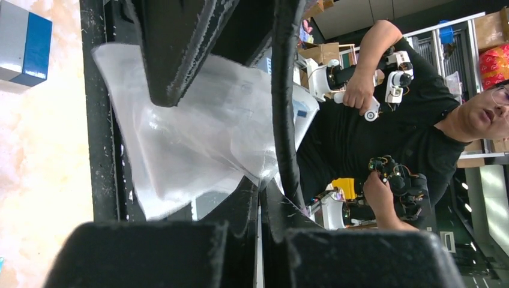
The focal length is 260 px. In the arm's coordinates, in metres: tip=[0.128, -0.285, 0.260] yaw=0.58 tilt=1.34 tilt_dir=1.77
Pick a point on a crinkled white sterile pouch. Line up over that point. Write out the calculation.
Crinkled white sterile pouch: at (198, 143)
Going straight down, the gripper lands at: (63, 192)
Error right in the picture ~ -0.041 m (measured in the arm's xy plane; from this camera angle, the point appears right of the landing spot)
Error up in the picture ~ 0.012 m
Picture right, in the arm's axes = (cos(yaw), sin(yaw)) = (cos(0.58), sin(0.58)) = (0.836, 0.548)
Picture up, in the arm's axes = (-sin(yaw), cos(yaw)) = (-0.548, 0.836)
Move = error right * picture right + error up * picture up = -0.041 * (0.836, 0.548) + 0.012 * (-0.548, 0.836) = (-0.041, -0.012) m
Goal = tip + move = (0.128, -0.285) + (-0.041, -0.012) = (0.087, -0.297) m
Distance to move = sqrt((-0.041)**2 + (-0.012)**2) = 0.043 m
Already lined up (within 0.02 m)? 0.043 >= 0.02, so no
